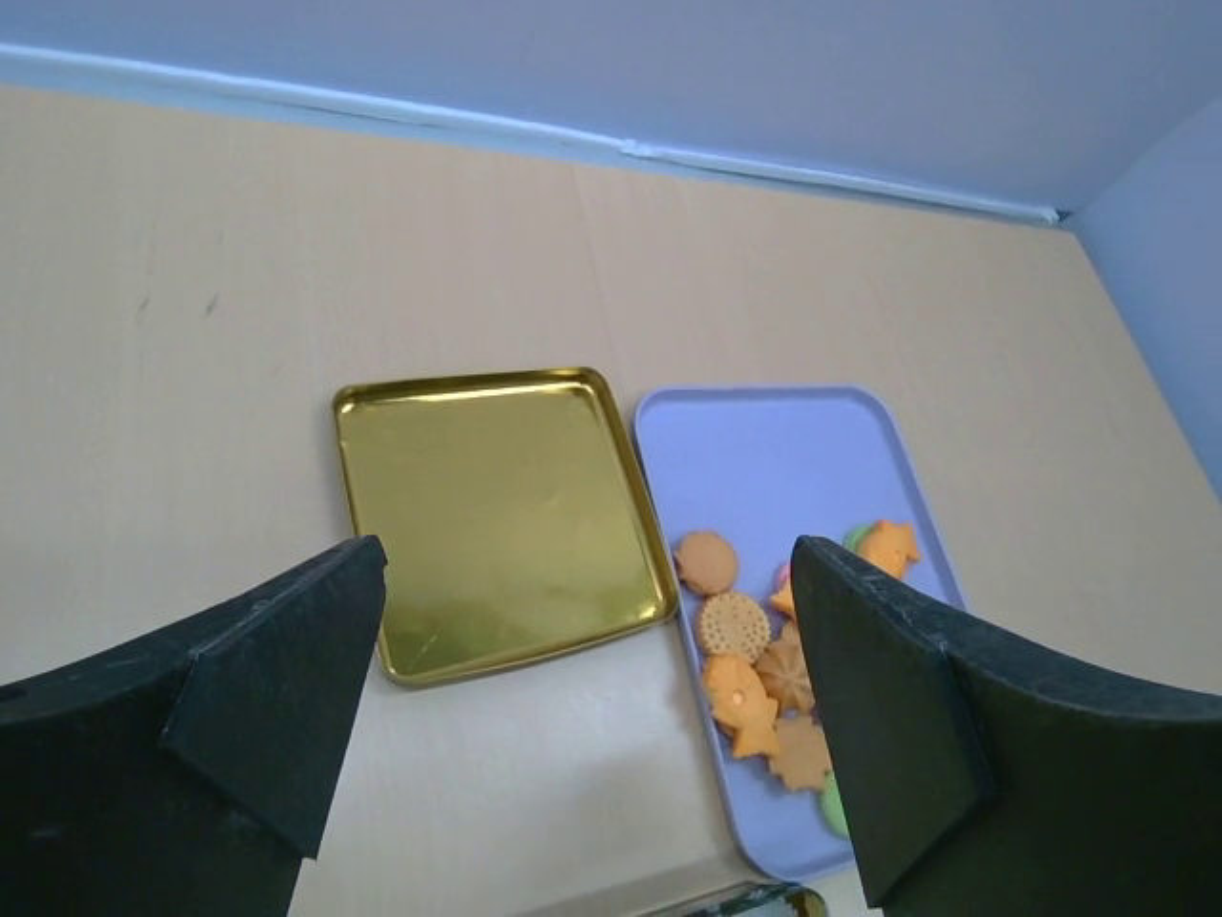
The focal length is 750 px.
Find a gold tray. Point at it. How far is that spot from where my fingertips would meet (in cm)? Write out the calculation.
Where the fingertips would meet: pixel (587, 551), depth ≈ 14.9 cm
Gold tray: pixel (499, 486), depth ≈ 44.6 cm
Ahead = object depth - fingertip depth = 44.6 - 14.9 = 29.7 cm
Right of the fingertips ≈ -6.4 cm
Down from the fingertips ≈ -0.6 cm
Total distance = √(ahead² + right² + down²) = √(29.7² + (-6.4)² + (-0.6)²) = 30.4 cm
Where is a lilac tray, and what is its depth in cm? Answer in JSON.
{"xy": [760, 467], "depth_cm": 52.1}
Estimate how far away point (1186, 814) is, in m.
0.052
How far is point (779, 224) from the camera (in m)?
0.644
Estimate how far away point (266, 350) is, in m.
0.432
